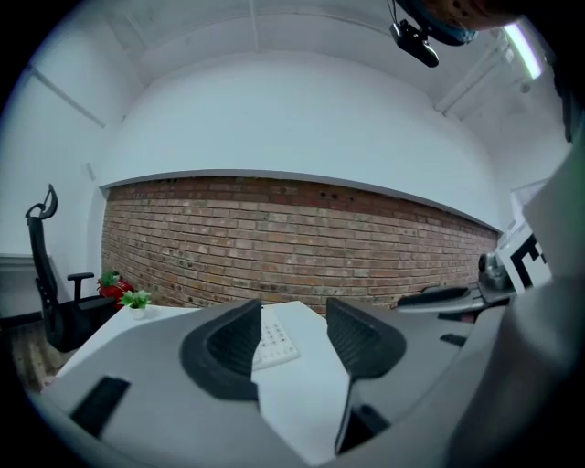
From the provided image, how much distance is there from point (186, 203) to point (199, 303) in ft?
2.196

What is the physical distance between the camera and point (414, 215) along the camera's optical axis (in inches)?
32.77

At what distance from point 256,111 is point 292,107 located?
0.769 ft

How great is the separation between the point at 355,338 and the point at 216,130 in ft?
3.571

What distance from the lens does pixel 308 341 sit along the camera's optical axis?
0.368 meters

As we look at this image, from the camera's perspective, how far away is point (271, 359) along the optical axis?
0.850ft

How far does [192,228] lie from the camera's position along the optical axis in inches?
30.70

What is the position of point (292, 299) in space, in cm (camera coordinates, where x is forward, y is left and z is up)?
(75.3, 0.2, -38.6)

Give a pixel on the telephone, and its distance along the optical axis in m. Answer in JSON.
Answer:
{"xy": [275, 338], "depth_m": 0.324}

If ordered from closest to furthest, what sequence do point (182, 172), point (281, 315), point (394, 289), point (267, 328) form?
point (267, 328)
point (281, 315)
point (182, 172)
point (394, 289)

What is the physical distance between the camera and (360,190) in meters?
0.829

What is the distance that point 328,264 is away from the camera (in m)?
0.779

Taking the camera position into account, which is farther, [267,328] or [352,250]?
[352,250]

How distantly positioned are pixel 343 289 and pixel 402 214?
2.209ft

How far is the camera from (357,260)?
2.584 ft

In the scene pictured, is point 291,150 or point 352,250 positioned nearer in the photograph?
point 291,150

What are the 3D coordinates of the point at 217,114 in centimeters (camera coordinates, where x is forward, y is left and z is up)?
(70.6, 52.4, 81.6)

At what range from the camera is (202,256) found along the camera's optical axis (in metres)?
0.764
